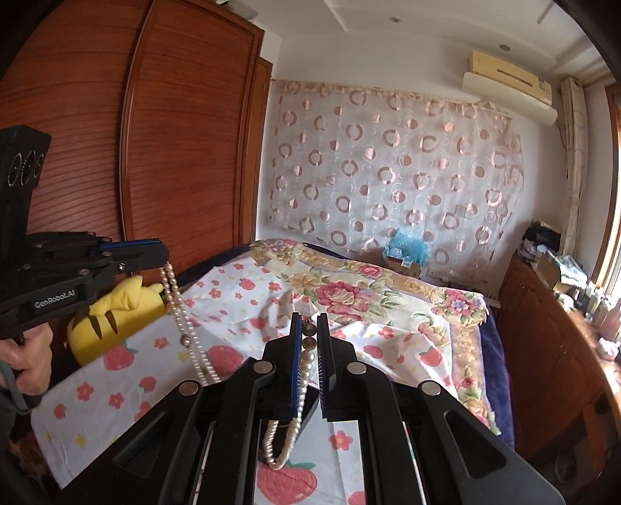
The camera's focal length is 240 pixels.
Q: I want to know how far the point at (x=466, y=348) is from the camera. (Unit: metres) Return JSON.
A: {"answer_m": 0.824}
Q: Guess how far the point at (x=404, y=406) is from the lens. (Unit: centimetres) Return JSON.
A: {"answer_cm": 6.5}
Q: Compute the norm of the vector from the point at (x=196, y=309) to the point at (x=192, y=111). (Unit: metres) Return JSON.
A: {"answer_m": 0.838}
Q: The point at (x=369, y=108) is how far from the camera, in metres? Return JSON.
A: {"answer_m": 1.634}
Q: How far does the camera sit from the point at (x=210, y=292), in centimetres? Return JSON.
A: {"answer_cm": 90.9}
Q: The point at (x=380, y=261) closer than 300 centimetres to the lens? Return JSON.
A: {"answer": true}
